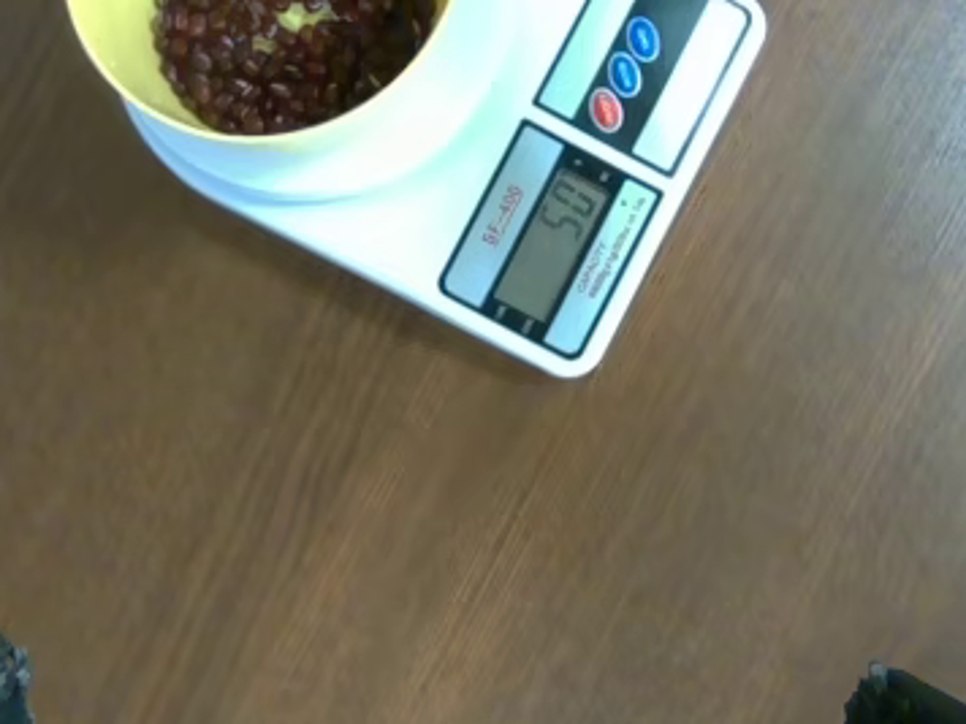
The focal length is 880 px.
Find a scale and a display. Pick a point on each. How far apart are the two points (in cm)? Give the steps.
Scale: at (511, 234), depth ≈ 30.6 cm
Display: at (565, 220), depth ≈ 30.7 cm
Difference in the image plane ≈ 2.0 cm
Depth difference = 30.7 − 30.6 = 0.1 cm
Distance = √(difference in the image plane² + depth difference²) = √(2.0² + 0.1²) = 2.0 cm
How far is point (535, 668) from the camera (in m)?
0.312
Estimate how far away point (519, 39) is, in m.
0.308
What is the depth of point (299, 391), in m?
0.327
